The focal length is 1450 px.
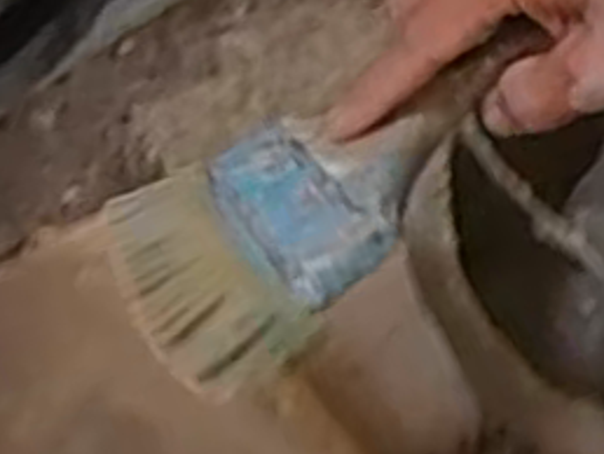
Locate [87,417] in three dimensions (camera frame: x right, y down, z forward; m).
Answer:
(-0.084, 0.074, 0.571)

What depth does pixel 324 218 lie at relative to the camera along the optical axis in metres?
0.48

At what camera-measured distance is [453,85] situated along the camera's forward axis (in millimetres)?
505

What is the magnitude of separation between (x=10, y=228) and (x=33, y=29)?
0.924ft

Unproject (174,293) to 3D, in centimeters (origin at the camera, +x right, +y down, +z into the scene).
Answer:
(-4.4, 2.3, 49.9)

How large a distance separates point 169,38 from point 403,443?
50.63 inches

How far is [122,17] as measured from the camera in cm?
200.4

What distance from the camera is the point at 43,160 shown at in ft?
6.69

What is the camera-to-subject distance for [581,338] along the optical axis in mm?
796

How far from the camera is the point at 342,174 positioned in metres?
0.50

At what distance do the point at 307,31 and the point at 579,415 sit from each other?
1.44 metres

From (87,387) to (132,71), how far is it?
1488mm

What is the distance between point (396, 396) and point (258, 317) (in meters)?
0.37

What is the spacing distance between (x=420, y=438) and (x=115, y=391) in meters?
0.30

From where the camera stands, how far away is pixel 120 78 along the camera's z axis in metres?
2.04

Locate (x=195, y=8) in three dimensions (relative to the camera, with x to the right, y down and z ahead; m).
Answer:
(-0.151, -0.311, 2.043)

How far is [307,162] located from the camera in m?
0.51

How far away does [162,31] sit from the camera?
203.3 cm
